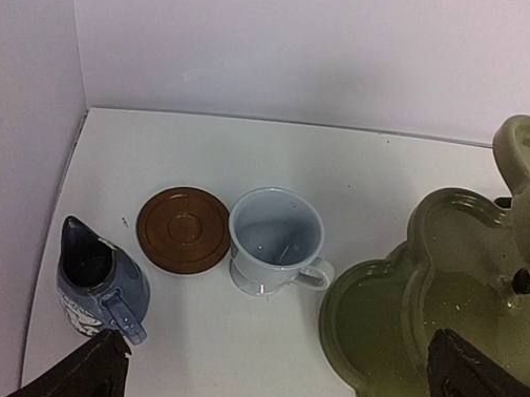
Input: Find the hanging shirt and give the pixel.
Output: This photo doesn't show any hanging shirt.
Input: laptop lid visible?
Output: no
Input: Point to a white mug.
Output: <274, 239>
